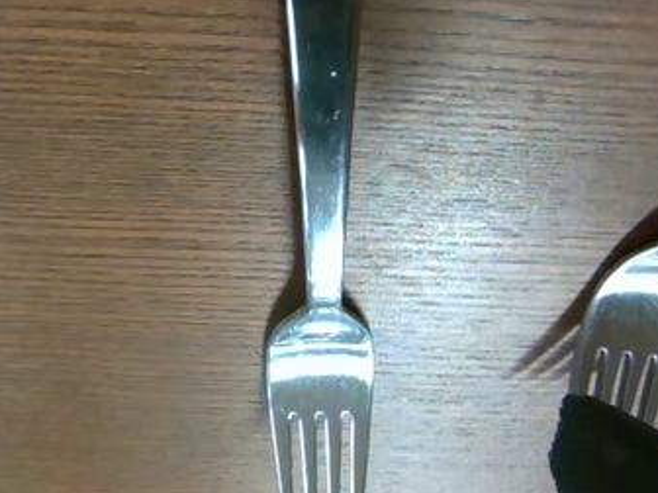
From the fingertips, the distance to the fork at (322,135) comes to 5.5 cm.
